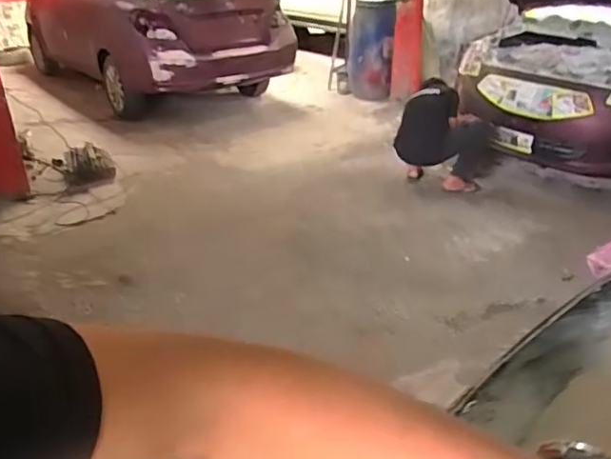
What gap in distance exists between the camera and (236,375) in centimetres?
27.2

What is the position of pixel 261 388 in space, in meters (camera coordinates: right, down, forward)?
(-0.022, 0.078, 0.269)

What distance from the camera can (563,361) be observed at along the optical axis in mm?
432

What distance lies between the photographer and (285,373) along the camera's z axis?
277 mm

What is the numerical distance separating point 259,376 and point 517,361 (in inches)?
9.93

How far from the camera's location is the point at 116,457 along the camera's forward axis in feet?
0.75

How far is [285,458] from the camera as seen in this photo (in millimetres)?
267

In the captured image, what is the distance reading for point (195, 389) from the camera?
0.26 m

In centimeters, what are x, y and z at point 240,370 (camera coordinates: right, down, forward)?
(-3.3, 7.1, 27.4)

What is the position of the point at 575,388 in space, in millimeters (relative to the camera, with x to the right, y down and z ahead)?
(196, 116, 402)

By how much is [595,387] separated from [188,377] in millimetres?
303

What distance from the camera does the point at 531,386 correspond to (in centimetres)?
41.5

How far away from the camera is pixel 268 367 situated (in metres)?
0.28

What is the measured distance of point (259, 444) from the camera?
0.27 meters
